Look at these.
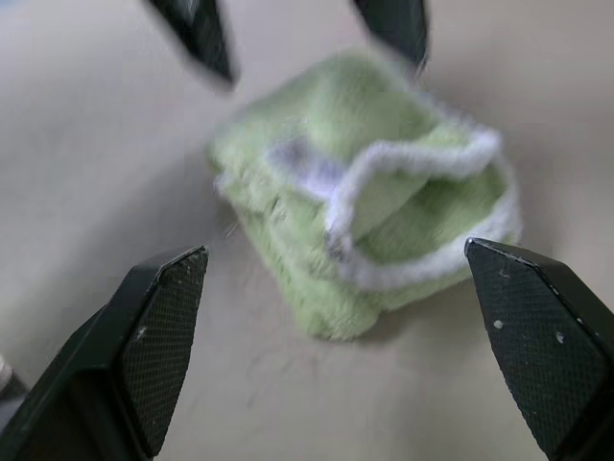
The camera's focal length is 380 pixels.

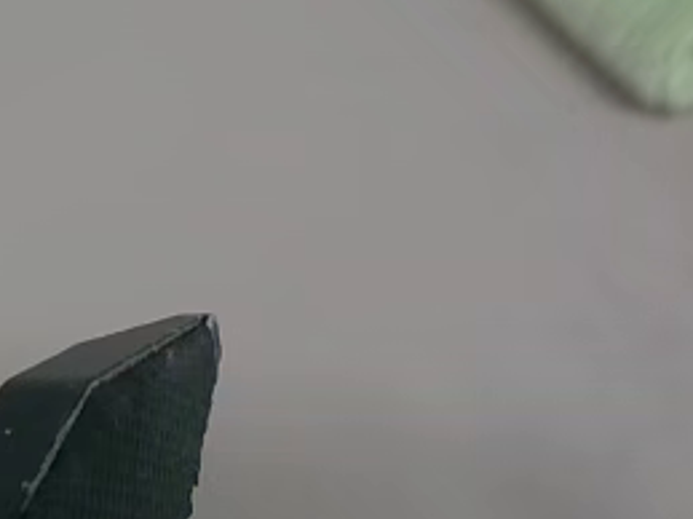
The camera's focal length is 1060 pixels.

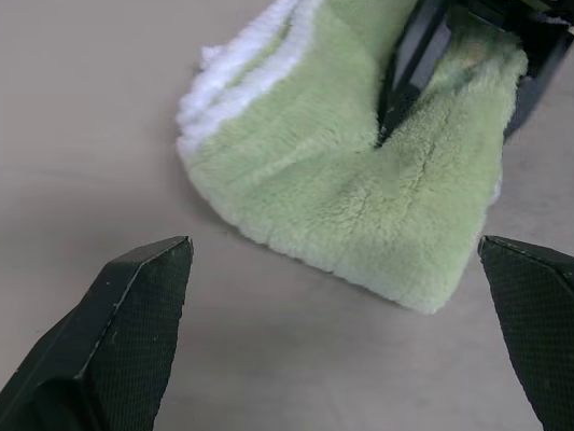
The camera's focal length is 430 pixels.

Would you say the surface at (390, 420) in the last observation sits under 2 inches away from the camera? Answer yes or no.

no

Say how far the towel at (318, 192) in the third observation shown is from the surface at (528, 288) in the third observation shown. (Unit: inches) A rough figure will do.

They're about 3 inches apart.

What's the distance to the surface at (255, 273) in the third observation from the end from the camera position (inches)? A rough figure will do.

Approximately 8 inches.

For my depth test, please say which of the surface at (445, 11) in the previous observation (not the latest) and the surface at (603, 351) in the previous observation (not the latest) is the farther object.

The surface at (445, 11) in the previous observation (not the latest) is the farther one.

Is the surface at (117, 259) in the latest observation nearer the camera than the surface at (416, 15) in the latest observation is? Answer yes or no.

yes

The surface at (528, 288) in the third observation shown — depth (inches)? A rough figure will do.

3 inches from the camera.

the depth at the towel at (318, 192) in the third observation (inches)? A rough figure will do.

Approximately 6 inches.

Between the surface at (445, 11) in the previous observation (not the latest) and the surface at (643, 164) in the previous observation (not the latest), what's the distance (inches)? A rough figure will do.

Somewhere around 3 inches.

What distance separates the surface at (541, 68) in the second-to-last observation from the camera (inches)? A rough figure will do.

Its depth is about 11 inches.

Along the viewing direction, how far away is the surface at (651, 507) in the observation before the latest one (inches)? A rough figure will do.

That's 7 inches.

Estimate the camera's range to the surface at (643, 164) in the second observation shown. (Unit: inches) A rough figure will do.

It's about 10 inches away.

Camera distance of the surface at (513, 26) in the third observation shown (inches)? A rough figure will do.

That's 7 inches.

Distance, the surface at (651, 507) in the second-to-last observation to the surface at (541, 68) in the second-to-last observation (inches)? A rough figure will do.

5 inches or so.

